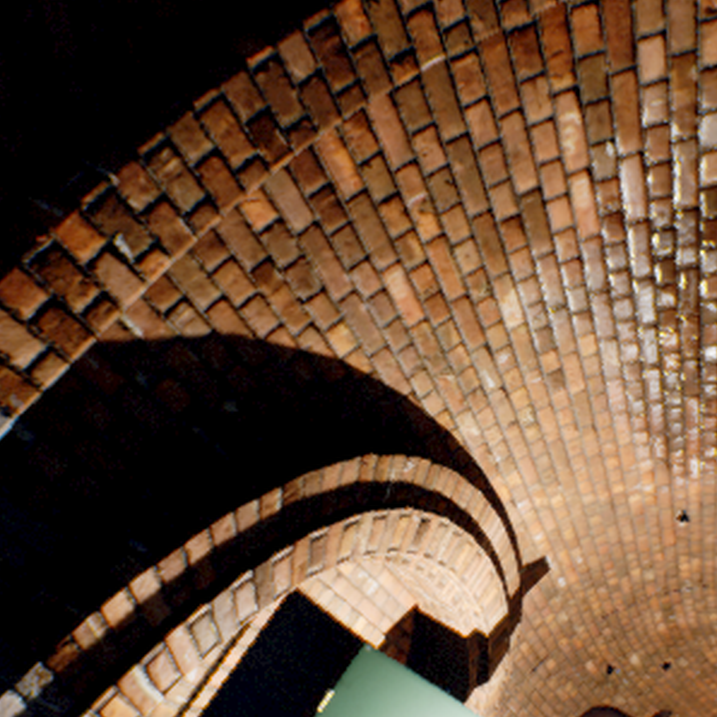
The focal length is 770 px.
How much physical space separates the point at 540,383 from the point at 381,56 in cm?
180

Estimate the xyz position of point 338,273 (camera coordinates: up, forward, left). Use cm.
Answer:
(27, 271, 5)

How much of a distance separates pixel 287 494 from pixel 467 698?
8.99 ft

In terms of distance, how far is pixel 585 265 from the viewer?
9.99ft

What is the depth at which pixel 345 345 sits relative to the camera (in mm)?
2902

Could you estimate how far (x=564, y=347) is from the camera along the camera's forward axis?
11.1ft

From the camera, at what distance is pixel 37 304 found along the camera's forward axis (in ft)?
6.34

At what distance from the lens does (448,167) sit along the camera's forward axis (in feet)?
8.58

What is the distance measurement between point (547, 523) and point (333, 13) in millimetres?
3249

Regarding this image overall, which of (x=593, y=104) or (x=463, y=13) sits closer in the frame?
(x=463, y=13)

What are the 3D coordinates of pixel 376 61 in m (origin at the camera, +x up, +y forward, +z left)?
(0.76, 2.17, -0.07)

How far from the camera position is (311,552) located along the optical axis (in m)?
2.79

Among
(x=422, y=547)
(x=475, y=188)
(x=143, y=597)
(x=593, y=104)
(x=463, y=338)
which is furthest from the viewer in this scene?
(x=422, y=547)

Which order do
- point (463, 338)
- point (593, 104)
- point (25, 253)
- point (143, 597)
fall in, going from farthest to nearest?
point (463, 338) → point (593, 104) → point (143, 597) → point (25, 253)

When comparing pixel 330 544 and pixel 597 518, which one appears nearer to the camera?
pixel 330 544

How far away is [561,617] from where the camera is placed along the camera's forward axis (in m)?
5.54

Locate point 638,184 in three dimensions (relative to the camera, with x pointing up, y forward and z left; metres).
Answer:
(0.62, 2.77, -1.02)

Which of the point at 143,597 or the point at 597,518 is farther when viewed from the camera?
the point at 597,518

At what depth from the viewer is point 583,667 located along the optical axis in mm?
6423

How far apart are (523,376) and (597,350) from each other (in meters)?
0.36

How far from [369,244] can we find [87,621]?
145cm

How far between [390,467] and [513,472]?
1.12m

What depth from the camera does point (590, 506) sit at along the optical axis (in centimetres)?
450
